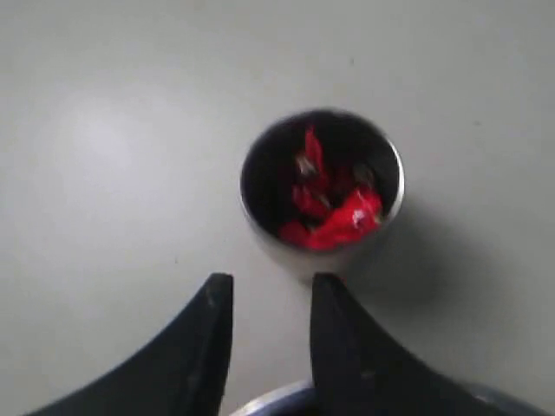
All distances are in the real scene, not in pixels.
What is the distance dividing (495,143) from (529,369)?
11.6cm

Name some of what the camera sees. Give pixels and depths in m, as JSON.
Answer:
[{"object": "cup", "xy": [321, 182], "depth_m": 0.189}]

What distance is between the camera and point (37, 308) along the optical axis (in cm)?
24.6

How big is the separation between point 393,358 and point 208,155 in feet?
0.670

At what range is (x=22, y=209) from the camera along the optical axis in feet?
0.885

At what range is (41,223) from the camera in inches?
10.41

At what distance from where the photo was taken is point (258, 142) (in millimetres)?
177

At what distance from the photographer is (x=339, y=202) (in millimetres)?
191

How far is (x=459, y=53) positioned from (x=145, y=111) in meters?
0.201

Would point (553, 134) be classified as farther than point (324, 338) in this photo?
Yes

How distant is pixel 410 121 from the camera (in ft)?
0.824

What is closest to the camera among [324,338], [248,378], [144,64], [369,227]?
[324,338]

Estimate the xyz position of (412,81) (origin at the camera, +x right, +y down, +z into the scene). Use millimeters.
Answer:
(82, -66, 260)

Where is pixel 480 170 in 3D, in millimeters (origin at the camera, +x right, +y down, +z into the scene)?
(112, -11, 235)

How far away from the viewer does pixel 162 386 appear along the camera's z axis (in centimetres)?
6.5

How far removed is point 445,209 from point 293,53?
0.138 m

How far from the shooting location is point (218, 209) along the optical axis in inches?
9.87

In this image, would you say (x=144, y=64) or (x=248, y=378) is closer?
(x=248, y=378)
